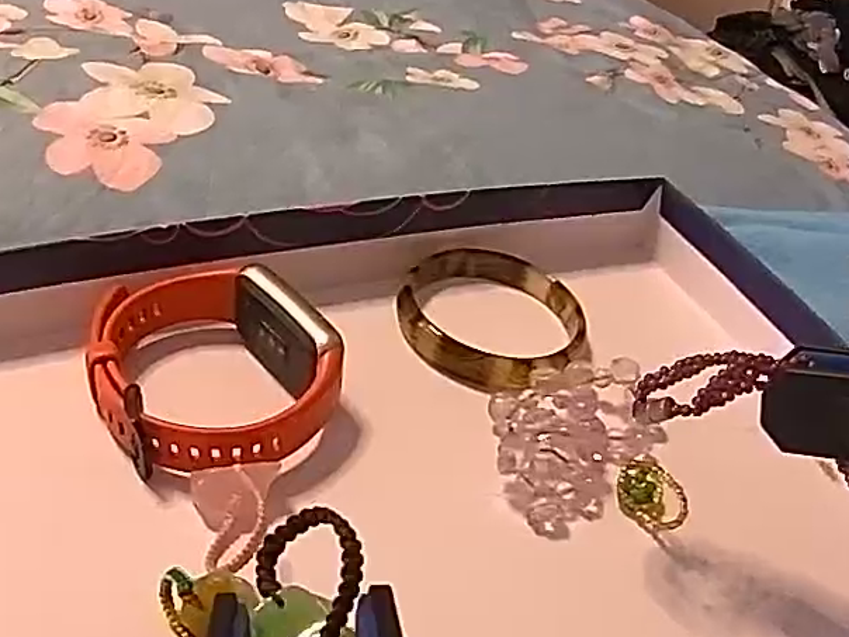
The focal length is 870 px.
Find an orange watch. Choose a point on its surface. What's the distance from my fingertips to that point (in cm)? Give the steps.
Where the fingertips would meet: at (295, 622), depth: about 13.1 cm
Orange watch: at (274, 324), depth: about 23.6 cm
Forward = object depth - fingertip depth = 23.6 - 13.1 = 10.5 cm
Right of the fingertips: about -0.6 cm
Down from the fingertips: about -5.4 cm
Total distance = sqrt(forward^2 + right^2 + down^2) = sqrt(10.5^2 + (-0.6)^2 + (-5.4)^2) = 11.8 cm
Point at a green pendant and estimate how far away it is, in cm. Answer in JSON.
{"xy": [290, 622], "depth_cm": 12.7}
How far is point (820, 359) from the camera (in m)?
0.167
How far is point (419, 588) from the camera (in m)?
0.200
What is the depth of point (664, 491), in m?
0.227
